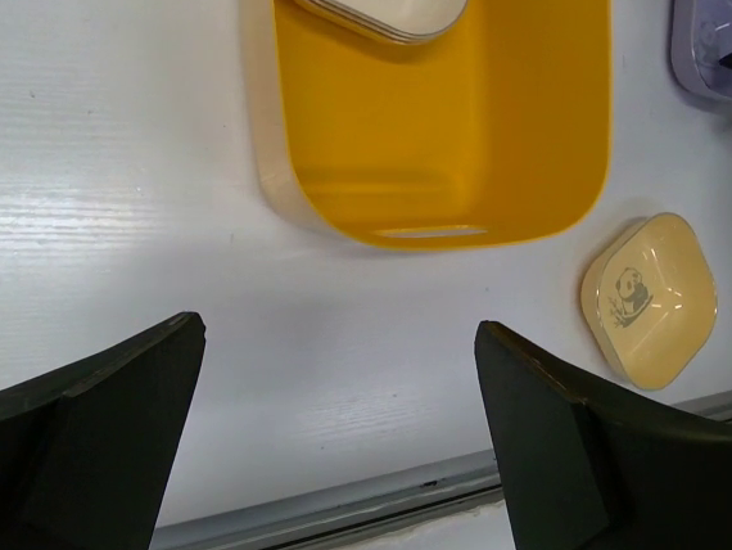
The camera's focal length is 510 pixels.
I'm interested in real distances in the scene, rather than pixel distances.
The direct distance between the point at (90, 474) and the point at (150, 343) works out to 3.3 cm.
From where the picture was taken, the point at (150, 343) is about 11.5 cm away.
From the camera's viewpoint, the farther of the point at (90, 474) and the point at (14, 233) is the point at (14, 233).
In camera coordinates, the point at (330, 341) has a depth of 36.5 cm.
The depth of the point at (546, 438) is 9.4 cm.
